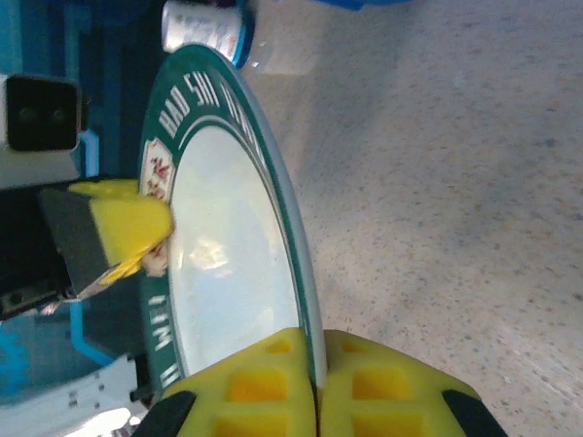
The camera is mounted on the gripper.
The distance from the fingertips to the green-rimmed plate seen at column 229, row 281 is eight centimetres.
